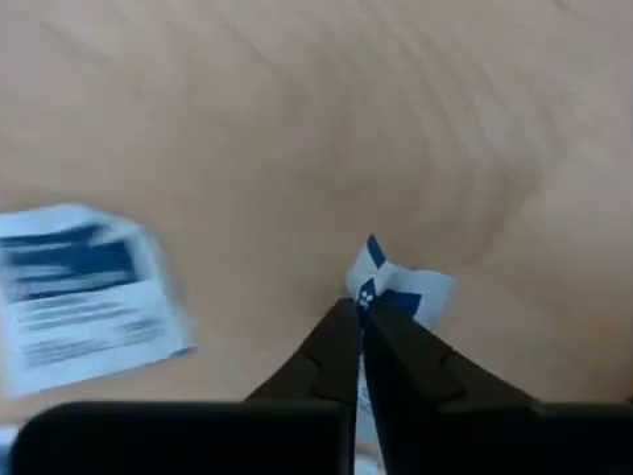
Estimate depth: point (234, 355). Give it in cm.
Depth: 12.0 centimeters.
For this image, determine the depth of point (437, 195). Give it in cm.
It's roughly 10.7 centimeters from the lens.
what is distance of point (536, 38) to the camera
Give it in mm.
Estimated at 96 millimeters.
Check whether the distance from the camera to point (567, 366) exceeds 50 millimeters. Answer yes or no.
Yes
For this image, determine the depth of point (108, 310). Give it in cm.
Looks like 11.5 centimeters.
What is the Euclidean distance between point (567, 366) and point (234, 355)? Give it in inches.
Close to 3.8 inches.
